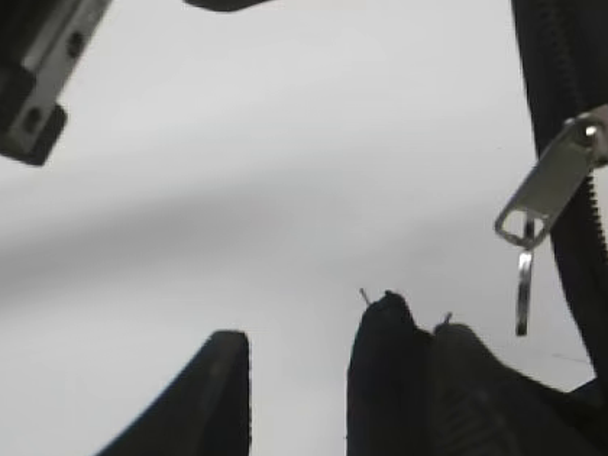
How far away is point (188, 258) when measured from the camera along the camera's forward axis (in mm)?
422

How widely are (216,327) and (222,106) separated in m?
0.17

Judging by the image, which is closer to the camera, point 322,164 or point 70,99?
point 322,164

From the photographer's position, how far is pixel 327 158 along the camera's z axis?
44.2 cm

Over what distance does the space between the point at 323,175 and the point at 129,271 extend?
129 millimetres

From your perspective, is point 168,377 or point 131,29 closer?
point 168,377

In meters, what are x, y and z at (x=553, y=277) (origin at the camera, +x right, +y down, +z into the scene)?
(0.128, 0.025, 0.358)

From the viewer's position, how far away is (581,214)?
0.13 metres

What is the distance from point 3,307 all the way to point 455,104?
0.30 metres

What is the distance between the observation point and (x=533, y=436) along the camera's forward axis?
0.272ft

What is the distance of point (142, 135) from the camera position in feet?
1.62

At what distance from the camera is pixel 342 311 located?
0.38 metres

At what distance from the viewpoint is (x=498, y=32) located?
0.47 metres

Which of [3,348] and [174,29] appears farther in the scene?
[174,29]

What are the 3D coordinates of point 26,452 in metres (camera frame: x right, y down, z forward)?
(-0.141, 0.115, 0.373)

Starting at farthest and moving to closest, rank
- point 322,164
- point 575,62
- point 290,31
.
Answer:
1. point 290,31
2. point 322,164
3. point 575,62

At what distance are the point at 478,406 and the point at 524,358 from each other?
26.5 centimetres

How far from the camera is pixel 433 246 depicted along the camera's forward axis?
1.264 feet

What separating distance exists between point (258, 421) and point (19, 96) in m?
0.26

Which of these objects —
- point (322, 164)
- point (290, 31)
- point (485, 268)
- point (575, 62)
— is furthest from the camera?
point (290, 31)

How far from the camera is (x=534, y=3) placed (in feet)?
0.38

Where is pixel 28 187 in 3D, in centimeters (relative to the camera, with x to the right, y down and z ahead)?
(-18.4, -2.7, 49.1)

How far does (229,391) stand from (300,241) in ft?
1.02
